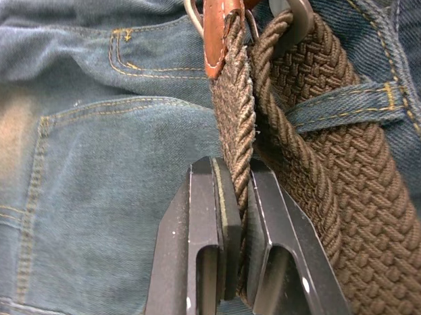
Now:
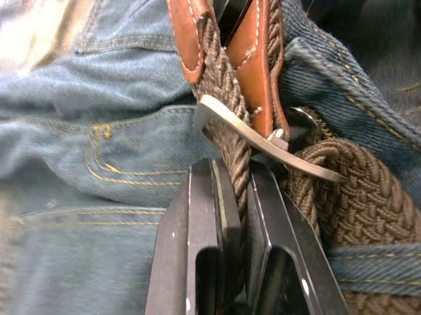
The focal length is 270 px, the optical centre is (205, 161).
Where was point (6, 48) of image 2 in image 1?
out of view
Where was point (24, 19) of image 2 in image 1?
out of view
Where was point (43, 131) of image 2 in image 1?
[68, 34]
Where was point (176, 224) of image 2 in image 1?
on the gripper
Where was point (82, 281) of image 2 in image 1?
[108, 156]
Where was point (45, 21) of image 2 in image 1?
out of view
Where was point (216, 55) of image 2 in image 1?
moved
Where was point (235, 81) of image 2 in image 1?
moved
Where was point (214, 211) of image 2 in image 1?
on the gripper
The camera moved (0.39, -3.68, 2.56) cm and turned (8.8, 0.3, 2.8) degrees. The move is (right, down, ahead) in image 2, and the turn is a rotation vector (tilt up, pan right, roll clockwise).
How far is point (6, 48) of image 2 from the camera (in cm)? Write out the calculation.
In image 1: out of view, so can't triangulate
Depth by eye: about 30.3 cm
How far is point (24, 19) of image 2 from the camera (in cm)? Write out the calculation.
In image 1: out of view, so can't triangulate
Depth by eye: about 31.5 cm
